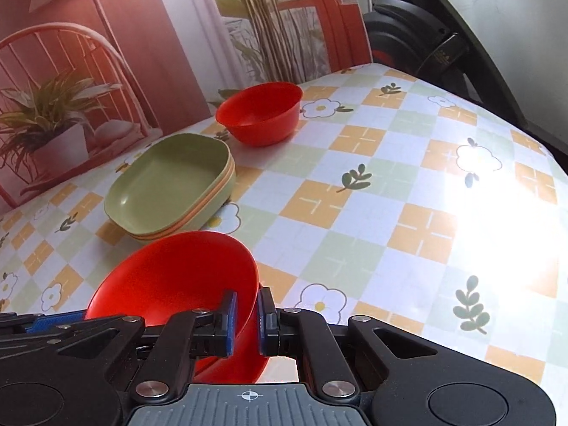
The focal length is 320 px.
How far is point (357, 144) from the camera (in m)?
0.354
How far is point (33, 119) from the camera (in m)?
0.530
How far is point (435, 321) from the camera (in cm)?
19.6
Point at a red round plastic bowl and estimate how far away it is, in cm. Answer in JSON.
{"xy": [257, 106], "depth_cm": 44.0}
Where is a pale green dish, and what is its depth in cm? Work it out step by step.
Location: (165, 184)
Edge pixels: (129, 233), (220, 141)
Apparent size = sqrt((220 - 129)^2 + (233 - 141)^2) = 129 px
Actual size: about 15.2 cm
Distance = focal length * actual size / apparent size = 320 * 15.2 / 129 = 37.7 cm
